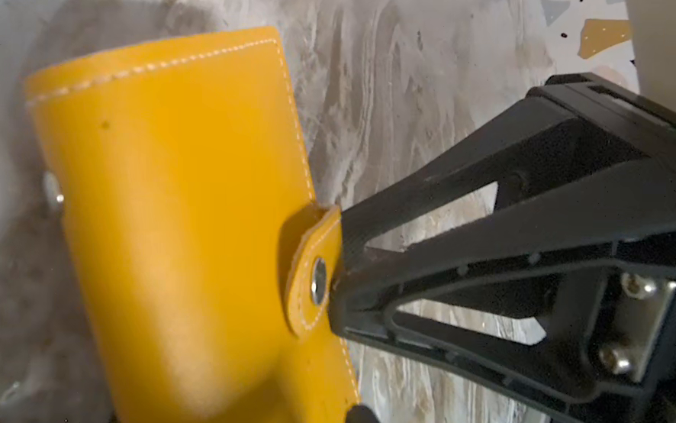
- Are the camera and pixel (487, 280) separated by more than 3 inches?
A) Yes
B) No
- A
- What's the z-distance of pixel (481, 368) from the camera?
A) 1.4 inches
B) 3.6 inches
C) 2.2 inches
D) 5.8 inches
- D
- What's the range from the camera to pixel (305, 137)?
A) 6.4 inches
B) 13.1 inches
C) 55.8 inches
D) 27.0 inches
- A
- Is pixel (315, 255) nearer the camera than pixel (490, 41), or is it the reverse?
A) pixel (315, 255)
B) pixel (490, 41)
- A
